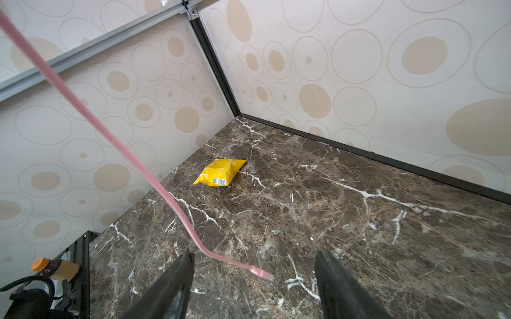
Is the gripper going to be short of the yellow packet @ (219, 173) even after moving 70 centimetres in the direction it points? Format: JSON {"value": false}
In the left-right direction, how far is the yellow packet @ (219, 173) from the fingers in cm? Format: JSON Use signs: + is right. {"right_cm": -10.0}
